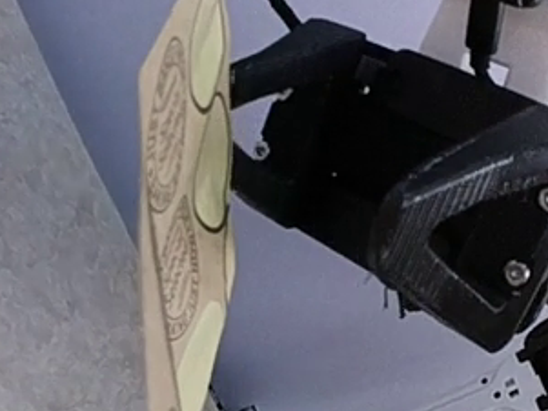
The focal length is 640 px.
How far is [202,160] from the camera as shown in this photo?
11.4 cm

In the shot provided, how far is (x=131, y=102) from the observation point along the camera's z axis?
0.82 meters

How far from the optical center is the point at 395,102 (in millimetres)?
189

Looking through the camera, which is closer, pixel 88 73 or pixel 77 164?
pixel 77 164

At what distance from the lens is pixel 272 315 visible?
2.605 feet

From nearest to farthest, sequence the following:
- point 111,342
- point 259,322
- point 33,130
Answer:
1. point 111,342
2. point 33,130
3. point 259,322

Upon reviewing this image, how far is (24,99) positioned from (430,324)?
53.6 cm

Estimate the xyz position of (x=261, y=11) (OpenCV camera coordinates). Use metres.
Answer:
(-0.013, -0.235, 0.760)

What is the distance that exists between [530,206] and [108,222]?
601 mm

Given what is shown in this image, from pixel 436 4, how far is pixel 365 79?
57.6 centimetres

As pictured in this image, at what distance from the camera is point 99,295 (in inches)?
24.68

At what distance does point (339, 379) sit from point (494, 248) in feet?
2.08

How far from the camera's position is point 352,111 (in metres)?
0.20

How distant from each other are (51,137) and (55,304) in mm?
219

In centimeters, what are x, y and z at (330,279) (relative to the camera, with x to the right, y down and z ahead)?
(6.8, 8.8, 77.2)

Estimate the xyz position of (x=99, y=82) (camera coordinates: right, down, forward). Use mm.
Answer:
(-232, -164, 828)

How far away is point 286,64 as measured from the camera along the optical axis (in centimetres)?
16.9

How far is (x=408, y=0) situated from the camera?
0.72 metres

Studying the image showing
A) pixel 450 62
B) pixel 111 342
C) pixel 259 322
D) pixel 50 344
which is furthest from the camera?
pixel 259 322

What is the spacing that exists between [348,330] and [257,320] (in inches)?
4.52

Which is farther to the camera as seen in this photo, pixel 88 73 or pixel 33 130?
pixel 88 73

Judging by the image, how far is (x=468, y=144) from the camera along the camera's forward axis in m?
0.14

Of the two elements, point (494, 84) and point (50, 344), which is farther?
point (50, 344)
